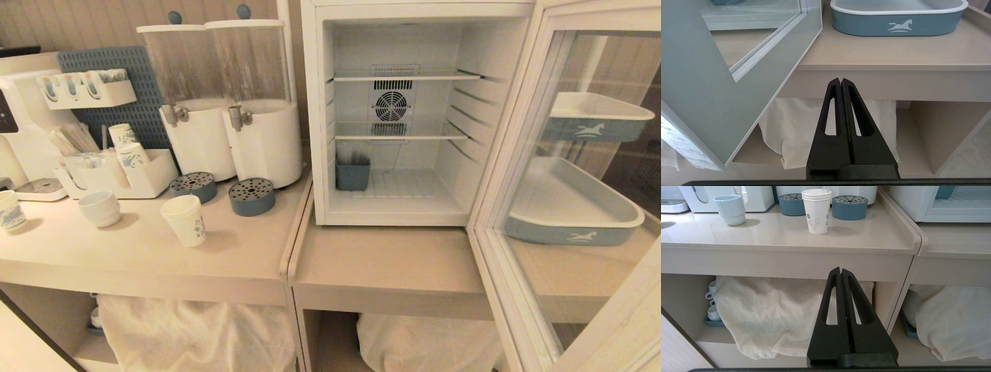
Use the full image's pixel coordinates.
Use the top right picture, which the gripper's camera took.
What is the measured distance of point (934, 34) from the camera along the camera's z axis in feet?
1.35

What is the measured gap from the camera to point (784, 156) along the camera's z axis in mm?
688

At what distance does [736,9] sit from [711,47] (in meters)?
0.42

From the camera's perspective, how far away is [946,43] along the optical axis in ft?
1.26

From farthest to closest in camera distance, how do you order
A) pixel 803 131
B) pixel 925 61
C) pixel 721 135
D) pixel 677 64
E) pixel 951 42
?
pixel 803 131 → pixel 951 42 → pixel 925 61 → pixel 721 135 → pixel 677 64

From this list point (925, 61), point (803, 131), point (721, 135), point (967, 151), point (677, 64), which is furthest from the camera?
point (967, 151)

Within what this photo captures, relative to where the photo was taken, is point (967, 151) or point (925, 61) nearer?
point (925, 61)

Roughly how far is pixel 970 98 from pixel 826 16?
0.45 meters

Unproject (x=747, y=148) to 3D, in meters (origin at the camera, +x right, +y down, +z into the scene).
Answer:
(-0.352, 0.250, 0.757)

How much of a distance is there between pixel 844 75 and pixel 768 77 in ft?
0.58

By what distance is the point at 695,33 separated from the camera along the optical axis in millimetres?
126

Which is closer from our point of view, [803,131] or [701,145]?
[701,145]

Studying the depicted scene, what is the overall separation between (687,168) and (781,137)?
477mm

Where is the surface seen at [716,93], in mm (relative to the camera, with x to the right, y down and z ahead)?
(-95, 0, 146)

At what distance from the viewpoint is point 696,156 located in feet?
0.49

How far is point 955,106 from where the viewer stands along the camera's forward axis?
1.727ft

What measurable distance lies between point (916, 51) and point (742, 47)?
0.41m

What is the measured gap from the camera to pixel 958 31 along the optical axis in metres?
0.42

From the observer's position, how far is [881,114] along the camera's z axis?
57.1 centimetres

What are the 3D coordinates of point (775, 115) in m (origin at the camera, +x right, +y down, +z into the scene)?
(-0.187, 0.082, 0.620)

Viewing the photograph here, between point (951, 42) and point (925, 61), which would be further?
point (951, 42)

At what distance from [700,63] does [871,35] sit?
1.250 ft

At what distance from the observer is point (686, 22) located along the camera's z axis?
11.9 centimetres
